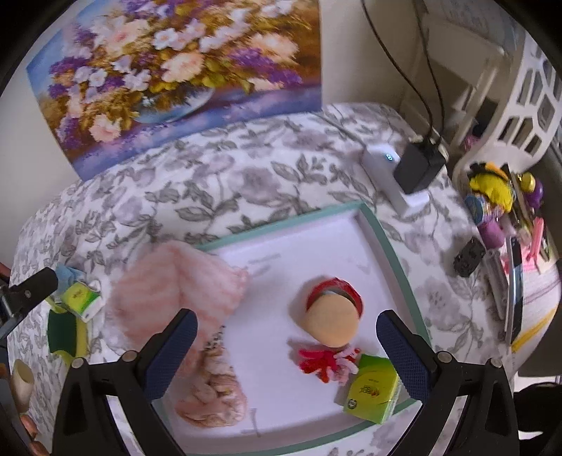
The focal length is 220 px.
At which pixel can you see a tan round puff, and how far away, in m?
(332, 323), 0.183 m

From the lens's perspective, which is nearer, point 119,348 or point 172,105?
point 119,348

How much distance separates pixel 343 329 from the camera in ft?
0.591

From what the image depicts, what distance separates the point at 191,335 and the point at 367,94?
1.865ft

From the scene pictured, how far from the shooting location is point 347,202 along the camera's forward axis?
27.4 centimetres

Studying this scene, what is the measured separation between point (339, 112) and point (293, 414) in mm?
499

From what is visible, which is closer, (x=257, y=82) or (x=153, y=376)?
(x=153, y=376)

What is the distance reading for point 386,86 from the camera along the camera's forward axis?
0.375m

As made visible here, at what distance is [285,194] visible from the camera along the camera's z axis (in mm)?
281

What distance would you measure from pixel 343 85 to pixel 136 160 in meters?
0.478

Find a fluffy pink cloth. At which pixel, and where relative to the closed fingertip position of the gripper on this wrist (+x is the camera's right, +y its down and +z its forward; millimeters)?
[176,284], offset (-91, -5, 32)

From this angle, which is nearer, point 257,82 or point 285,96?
point 257,82

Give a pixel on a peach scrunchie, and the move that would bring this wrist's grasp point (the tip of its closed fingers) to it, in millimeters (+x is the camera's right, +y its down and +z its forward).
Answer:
(214, 396), offset (-66, 104, 29)

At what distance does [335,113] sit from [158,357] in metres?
0.459

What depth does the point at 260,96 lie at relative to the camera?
12.68 inches

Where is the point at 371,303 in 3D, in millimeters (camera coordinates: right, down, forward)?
(94, 62, 216)

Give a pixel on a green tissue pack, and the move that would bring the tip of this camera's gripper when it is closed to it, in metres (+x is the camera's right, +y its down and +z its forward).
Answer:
(372, 389), offset (0.078, 0.092, 0.022)

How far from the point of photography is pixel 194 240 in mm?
258

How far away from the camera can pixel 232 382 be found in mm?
168

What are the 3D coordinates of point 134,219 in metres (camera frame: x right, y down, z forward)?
(-0.238, -0.044, 0.278)

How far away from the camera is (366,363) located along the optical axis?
172 mm

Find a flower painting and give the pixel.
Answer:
[176,74]

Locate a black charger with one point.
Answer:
[404, 175]
